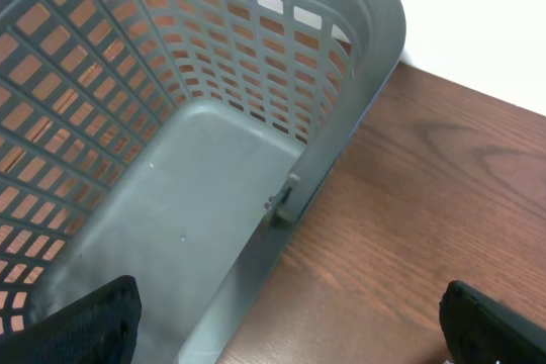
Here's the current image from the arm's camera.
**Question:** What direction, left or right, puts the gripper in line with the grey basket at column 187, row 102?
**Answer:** Left

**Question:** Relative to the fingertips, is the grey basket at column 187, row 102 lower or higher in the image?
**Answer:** Higher

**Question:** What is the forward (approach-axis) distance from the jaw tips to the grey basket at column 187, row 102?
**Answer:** 15.4 inches

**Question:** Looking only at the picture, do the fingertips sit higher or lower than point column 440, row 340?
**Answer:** Higher

